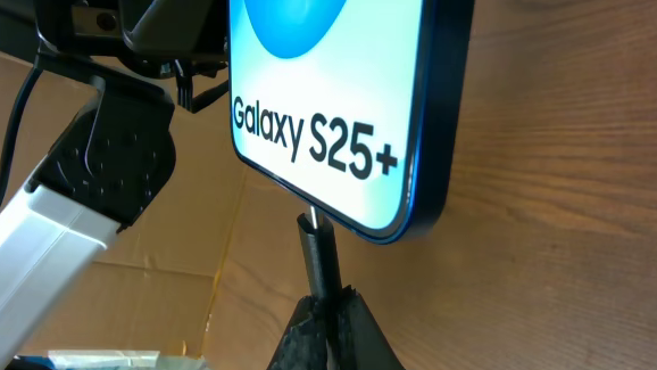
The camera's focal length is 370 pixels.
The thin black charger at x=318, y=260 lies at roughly 3 in from the camera.
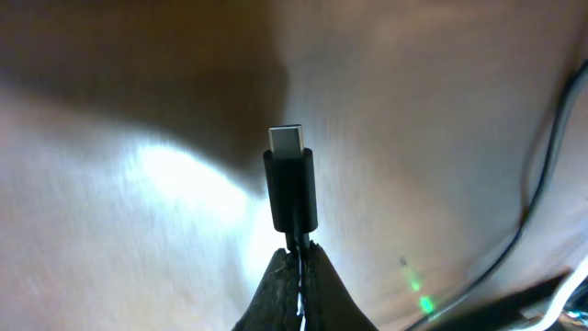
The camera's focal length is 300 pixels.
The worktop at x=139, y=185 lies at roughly 3 in from the camera.
